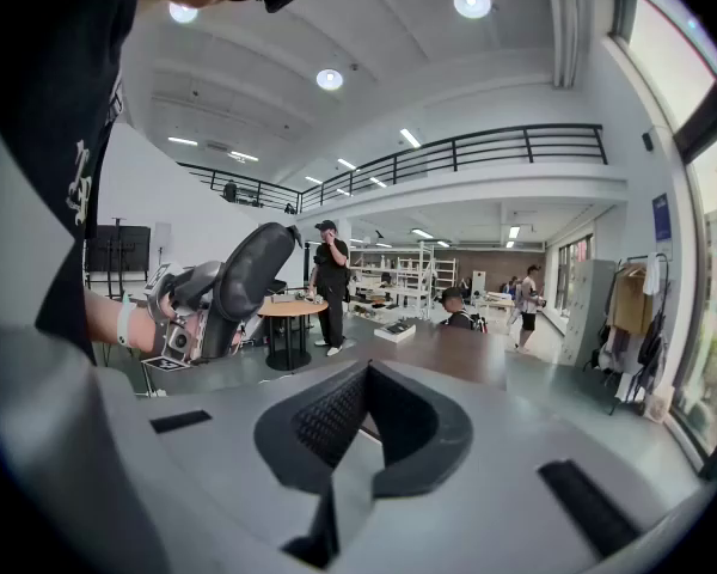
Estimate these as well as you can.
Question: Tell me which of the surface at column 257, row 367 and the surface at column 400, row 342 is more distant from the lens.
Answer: the surface at column 257, row 367

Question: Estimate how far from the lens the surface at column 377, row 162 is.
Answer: roughly 11.9 ft

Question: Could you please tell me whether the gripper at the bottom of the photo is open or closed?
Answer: The gripper is open, with a gap between its jaws.

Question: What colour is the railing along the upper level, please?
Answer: Black

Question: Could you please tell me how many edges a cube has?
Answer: Twelve edges

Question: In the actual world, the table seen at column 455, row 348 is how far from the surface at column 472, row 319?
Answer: roughly 3.0 ft

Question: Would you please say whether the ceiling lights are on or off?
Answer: They are on

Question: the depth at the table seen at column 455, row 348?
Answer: roughly 3.3 ft

